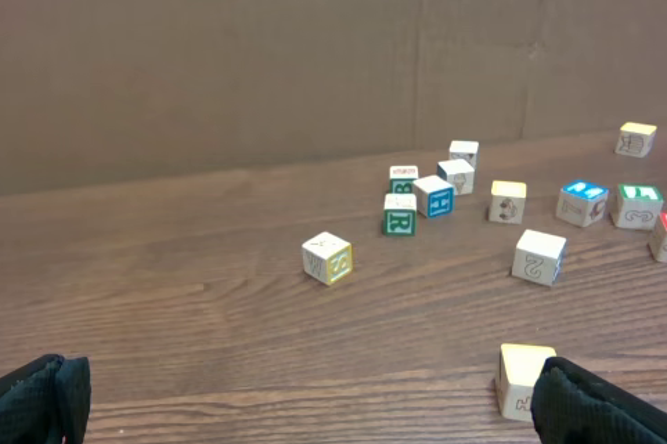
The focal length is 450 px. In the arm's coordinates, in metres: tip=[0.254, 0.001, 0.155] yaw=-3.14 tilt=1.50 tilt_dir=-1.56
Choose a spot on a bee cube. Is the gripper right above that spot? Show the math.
Bee cube: pixel (579, 206)
Spot straight below the gripper: below the picture
Error right in the picture ≈ 0.253 m
Error up in the picture ≈ 0.300 m
Picture right, in the arm's axes = (cos(yaw), sin(yaw)) = (cos(-3.14), sin(-3.14)) = (-1.000, -0.002)
Picture up, in the arm's axes = (-sin(yaw), cos(yaw)) = (0.002, -1.000)
Move = error right · picture right + error up · picture up = 0.253 · (-1.000, -0.002) + 0.300 · (0.002, -1.000) = (-0.252, -0.301) m
New position = tip + move = (0.254, 0.001) + (-0.252, -0.301) = (0.002, -0.300) m
Length of the move = √((-0.252)² + (-0.301)²) = 0.393 m
Lined up (within 0.02 m)? 0.393 ≥ 0.02, so no
